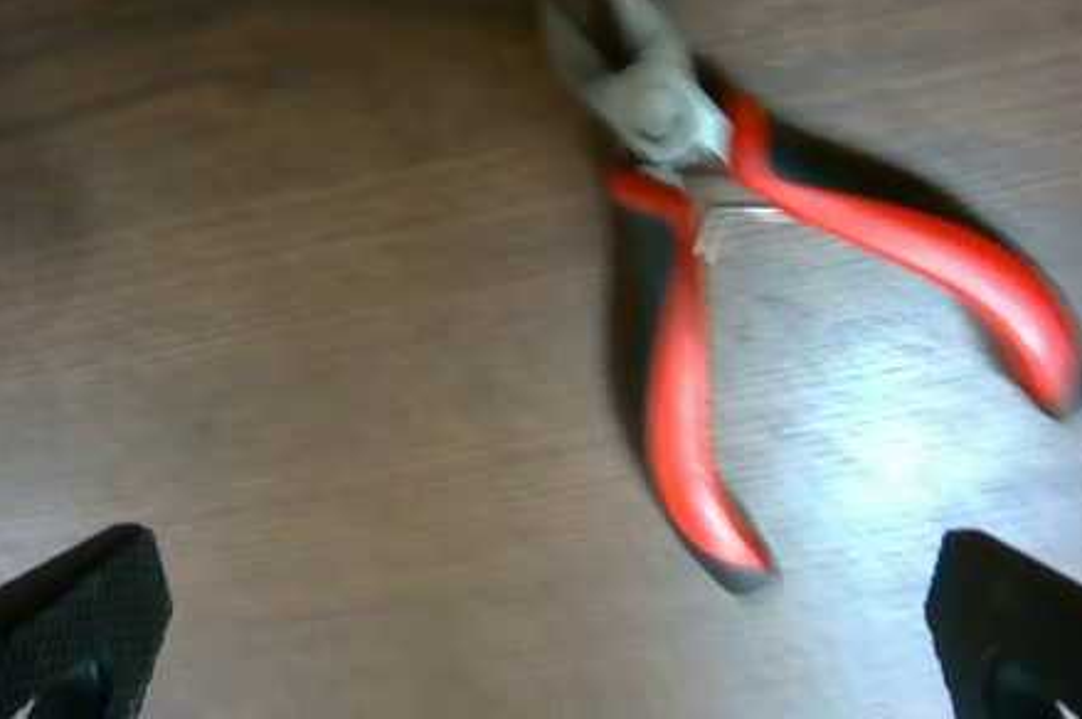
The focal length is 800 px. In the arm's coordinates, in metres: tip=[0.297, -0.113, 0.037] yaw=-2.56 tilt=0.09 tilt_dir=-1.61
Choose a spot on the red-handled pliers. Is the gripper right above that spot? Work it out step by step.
Red-handled pliers: at (691, 126)
Spot straight below the gripper: (526, 379)
Gap right in the picture ~ 0.023 m
Gap up in the picture ~ 0.046 m
Picture right, in the arm's axes = (cos(yaw), sin(yaw)) = (cos(-2.56), sin(-2.56)) = (-0.836, -0.549)
Picture up, in the arm's axes = (-sin(yaw), cos(yaw)) = (0.549, -0.836)
Move = gap right * picture right + gap up * picture up = 0.023 * (-0.836, -0.549) + 0.046 * (0.549, -0.836) = (0.006, -0.051) m
Goal = tip + move = (0.297, -0.113) + (0.006, -0.051) = (0.303, -0.164) m
Length of the move = sqrt(0.006**2 + (-0.051)**2) = 0.051 m
Lined up (within 0.02 m)? 0.051 >= 0.02, so no
